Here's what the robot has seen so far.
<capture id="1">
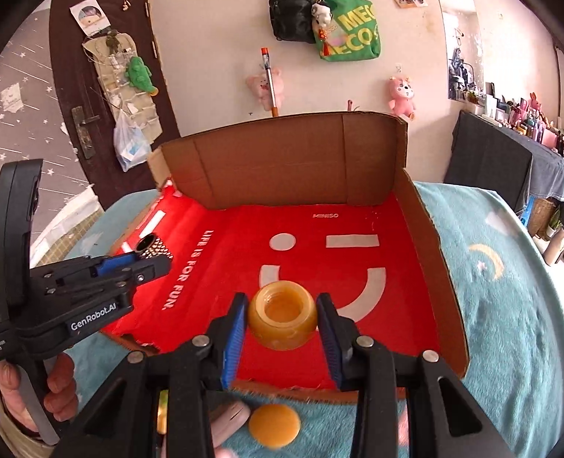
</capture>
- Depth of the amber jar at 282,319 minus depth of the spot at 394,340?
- approximately -5.6 cm
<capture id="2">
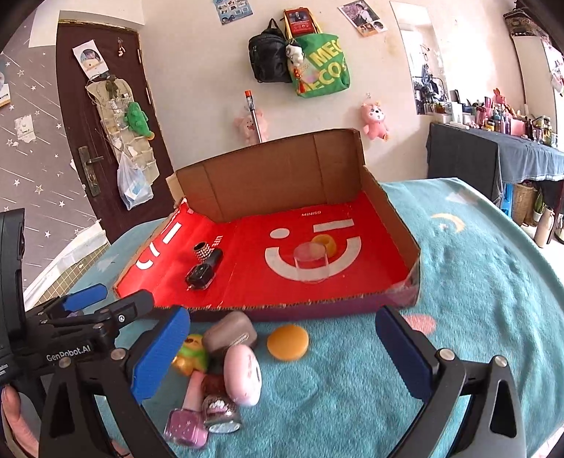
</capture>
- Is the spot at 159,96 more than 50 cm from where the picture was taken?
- yes
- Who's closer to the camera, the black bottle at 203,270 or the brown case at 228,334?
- the brown case
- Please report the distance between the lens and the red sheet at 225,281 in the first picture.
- approximately 24.8 cm
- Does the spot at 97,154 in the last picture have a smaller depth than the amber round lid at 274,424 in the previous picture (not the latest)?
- no
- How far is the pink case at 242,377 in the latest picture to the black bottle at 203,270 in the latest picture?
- approximately 18.4 cm
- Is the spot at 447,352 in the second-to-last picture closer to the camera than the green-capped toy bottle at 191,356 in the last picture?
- yes
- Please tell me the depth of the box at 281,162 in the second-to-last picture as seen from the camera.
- approximately 30.4 cm
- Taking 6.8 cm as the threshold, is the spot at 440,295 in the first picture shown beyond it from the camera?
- yes
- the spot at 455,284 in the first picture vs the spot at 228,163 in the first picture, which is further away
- the spot at 228,163 in the first picture
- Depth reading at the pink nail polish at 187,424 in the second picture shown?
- approximately 11.6 cm
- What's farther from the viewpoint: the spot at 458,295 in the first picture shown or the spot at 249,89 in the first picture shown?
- the spot at 249,89 in the first picture shown
